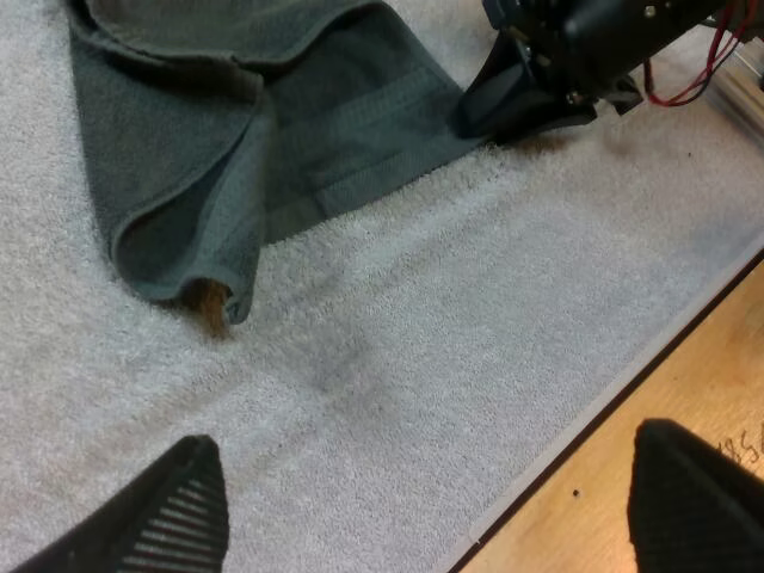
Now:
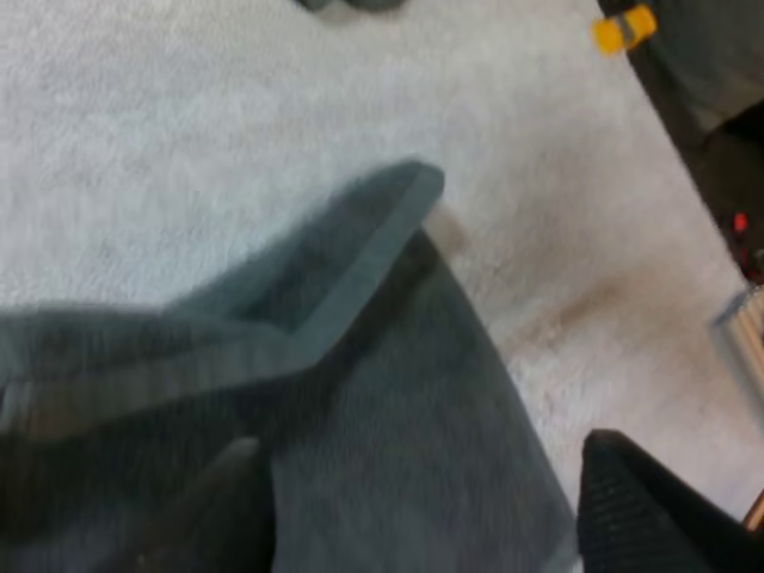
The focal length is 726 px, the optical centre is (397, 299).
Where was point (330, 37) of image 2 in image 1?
out of view
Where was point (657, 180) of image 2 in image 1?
out of view
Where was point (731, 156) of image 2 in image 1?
out of view
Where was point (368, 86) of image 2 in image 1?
out of view
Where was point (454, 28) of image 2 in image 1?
out of view
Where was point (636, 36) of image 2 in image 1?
out of view
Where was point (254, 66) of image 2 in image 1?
out of view
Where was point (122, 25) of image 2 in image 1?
out of view
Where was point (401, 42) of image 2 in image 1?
out of view
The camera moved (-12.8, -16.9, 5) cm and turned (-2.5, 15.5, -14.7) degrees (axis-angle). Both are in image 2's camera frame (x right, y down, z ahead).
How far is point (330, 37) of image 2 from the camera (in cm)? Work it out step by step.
Same point in image 1: out of view, so can't triangulate
Estimated depth ≈ 41.0 cm
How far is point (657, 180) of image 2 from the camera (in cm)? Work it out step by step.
Same point in image 1: out of view, so can't triangulate
Estimated depth ≈ 57.5 cm
